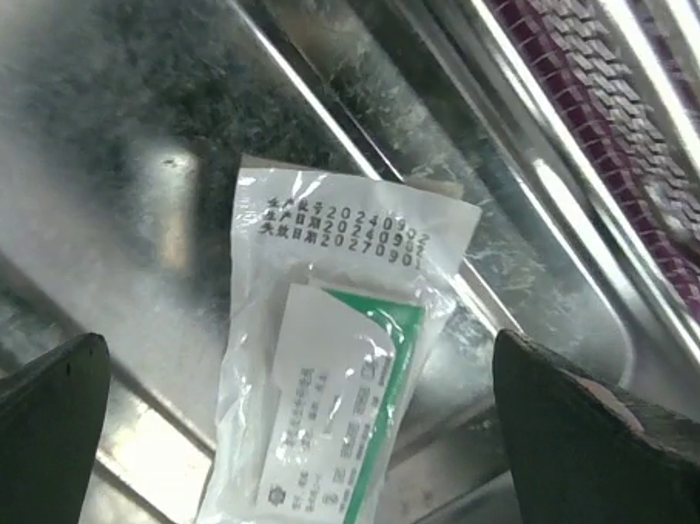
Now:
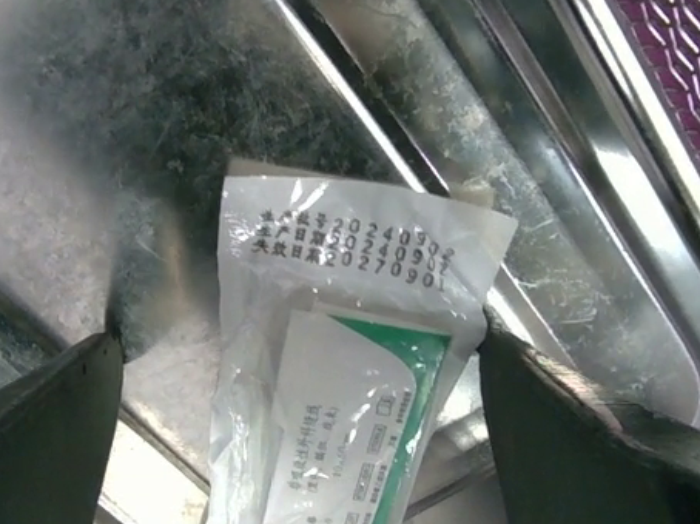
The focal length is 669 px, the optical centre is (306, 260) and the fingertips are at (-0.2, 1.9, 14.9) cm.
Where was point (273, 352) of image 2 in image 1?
[274, 321]
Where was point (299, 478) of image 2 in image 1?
[294, 436]
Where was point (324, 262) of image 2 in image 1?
[320, 243]
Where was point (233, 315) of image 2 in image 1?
[242, 288]
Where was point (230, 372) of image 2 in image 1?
[237, 338]
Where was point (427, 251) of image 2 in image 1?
[406, 236]
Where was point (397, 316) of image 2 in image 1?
[381, 291]
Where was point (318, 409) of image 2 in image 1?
[311, 372]
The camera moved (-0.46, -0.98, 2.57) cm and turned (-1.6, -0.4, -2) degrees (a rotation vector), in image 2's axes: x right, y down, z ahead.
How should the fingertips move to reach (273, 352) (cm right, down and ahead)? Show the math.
Same point in image 1: (274, 321)
Lens distortion: small
Without the rotation = (274, 321) rotated by (1.6, 0.4, 2) degrees = (277, 301)
Parallax in y = 301 − 352 = -51 px
Pixels from centre = 301 − 260 = 41 px
Depth = (focal length × move down − pixels from centre × move ahead) ÷ parallax = (669 × (-0.98) − 41 × 2.57) ÷ (-51) = (-655.62 − 105.37) ÷ (-51) = -760.99 ÷ (-51) = 14.9 cm
Right of the camera = (x − centre x) × depth ÷ focal length = (273 − 306) × 14.9 ÷ 669 = -0.7 cm
Down from the camera = (y − centre y) × depth ÷ focal length = (352 − 260) × 14.9 ÷ 669 = 2.0 cm
From the fingertips = (right, down, depth) − fingertips = (-0.7, 2.0, 14.9) − (-0.2, 1.9, 14.9) = (-0.5, 0.1, 0.0) cm
If I closed now, would that point be between the fingertips? yes
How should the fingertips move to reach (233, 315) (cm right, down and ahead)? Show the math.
Same point in image 1: (242, 288)
Lens distortion: small
Without the rotation = (242, 288) rotated by (1.6, 0.4, 2) degrees = (246, 267)
Parallax in y = 267 − 315 = -48 px
Pixels from centre = 267 − 260 = 7 px
Depth = (focal length × move down − pixels from centre × move ahead) ÷ parallax = (669 × (-0.98) − 7 × 2.57) ÷ (-48) = (-655.62 − 17.99) ÷ (-48) = -673.61 ÷ (-48) = 14.0 cm
Right of the camera = (x − centre x) × depth ÷ focal length = (233 − 306) × 14.0 ÷ 669 = -1.5 cm
Down from the camera = (y − centre y) × depth ÷ focal length = (315 − 260) × 14.0 ÷ 669 = 1.2 cm
From the fingertips = (right, down, depth) − fingertips = (-1.5, 1.2, 14.0) − (-0.2, 1.9, 14.9) = (-1.3, -0.7, -0.9) cm
If I closed now, would that point be between the fingertips? maybe
